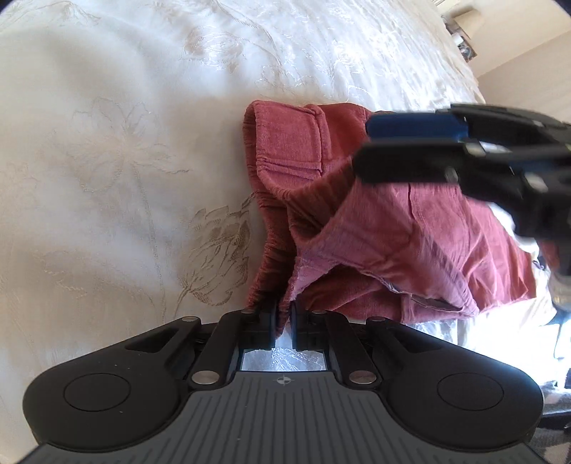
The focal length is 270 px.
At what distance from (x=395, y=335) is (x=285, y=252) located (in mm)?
63

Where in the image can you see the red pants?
(392, 228)

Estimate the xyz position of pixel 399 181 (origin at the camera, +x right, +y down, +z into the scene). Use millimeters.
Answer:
(38, -20, 81)

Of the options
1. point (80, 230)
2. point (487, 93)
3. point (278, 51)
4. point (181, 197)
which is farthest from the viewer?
point (487, 93)

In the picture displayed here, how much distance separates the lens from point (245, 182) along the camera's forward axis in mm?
151

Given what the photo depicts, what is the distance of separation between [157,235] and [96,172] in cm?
4.8

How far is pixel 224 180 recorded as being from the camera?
0.145m

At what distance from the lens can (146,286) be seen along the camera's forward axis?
4.40 inches

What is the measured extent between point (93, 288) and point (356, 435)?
0.118 metres

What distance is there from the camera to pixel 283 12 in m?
0.218

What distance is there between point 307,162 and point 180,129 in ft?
0.251

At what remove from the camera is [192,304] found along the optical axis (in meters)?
0.121

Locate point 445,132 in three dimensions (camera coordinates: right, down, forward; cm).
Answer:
(7.7, -5.1, 10.2)

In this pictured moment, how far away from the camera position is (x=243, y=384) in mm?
58

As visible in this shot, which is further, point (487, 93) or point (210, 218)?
point (487, 93)

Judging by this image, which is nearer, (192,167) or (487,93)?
(192,167)

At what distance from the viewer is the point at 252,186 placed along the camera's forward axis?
0.456ft

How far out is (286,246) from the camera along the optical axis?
0.410ft
